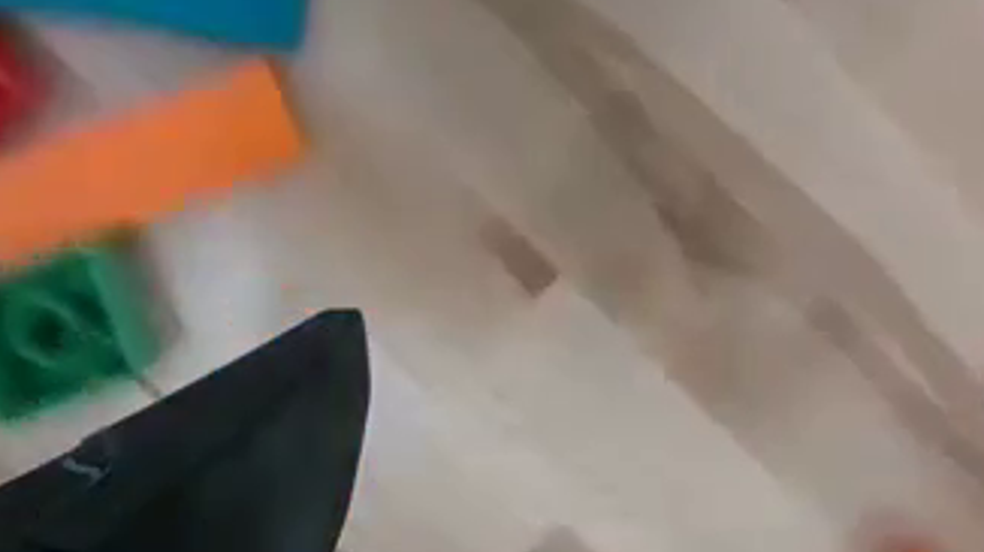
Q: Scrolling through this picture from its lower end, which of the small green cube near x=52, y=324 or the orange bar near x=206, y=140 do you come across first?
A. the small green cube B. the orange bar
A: A. the small green cube
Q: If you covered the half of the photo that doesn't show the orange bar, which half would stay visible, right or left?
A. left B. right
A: A. left
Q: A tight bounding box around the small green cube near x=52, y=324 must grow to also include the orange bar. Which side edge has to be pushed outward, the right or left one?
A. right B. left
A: A. right
